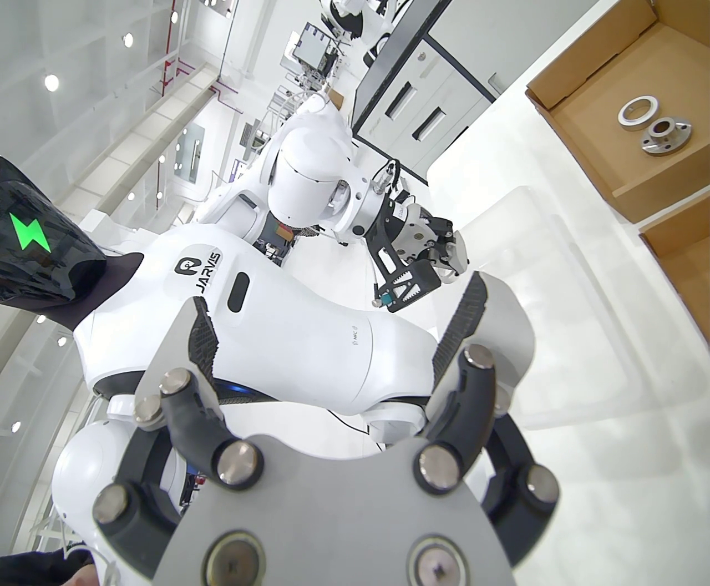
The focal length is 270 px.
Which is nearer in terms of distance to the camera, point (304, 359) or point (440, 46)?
point (304, 359)

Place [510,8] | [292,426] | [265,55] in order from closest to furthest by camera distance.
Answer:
[510,8] → [292,426] → [265,55]

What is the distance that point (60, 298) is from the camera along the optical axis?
37.6 centimetres

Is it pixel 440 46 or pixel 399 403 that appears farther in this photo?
pixel 440 46

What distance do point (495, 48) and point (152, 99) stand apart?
6.667 meters

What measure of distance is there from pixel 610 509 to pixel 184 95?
707.4 cm

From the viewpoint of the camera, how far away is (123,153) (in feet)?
14.630

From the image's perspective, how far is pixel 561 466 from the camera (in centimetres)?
28.8

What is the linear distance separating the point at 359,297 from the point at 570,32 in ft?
6.636

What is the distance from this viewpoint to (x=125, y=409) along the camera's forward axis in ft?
1.135

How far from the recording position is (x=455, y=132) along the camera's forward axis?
0.893 meters

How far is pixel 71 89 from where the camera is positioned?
3.504 metres

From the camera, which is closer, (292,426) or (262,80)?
(292,426)

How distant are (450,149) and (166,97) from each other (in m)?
6.461

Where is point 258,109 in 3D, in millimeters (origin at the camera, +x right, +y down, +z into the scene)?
(-1698, -3655, 5407)

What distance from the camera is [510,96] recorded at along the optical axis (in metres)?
0.576

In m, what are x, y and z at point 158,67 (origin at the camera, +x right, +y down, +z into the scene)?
(-3.455, -4.190, 4.822)

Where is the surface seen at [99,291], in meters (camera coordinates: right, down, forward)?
(-0.362, 0.008, 0.393)

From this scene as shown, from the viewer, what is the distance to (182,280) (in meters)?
0.362

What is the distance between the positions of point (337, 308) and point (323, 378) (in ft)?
0.433

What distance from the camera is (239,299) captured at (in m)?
0.394

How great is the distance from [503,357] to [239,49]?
6.632 metres

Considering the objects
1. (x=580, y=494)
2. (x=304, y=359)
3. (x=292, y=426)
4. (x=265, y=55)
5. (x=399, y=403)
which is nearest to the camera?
(x=580, y=494)
